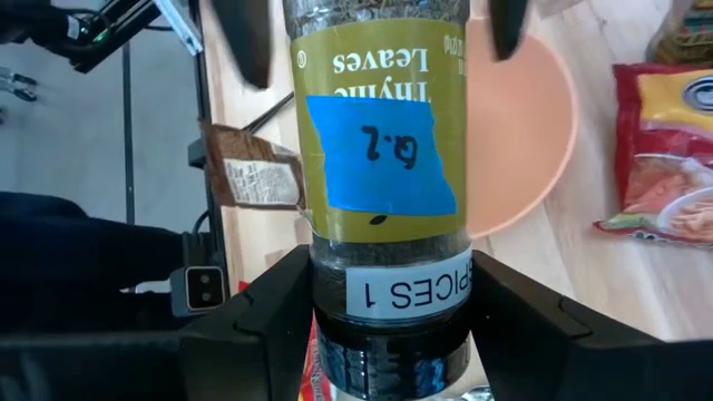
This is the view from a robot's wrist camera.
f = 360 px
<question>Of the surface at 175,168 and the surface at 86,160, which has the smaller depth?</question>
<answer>The surface at 175,168.</answer>
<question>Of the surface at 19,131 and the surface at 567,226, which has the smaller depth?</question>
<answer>The surface at 567,226.</answer>
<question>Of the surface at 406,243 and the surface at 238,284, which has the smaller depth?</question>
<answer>The surface at 406,243.</answer>
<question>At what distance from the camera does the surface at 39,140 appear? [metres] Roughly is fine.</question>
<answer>2.5 m.</answer>
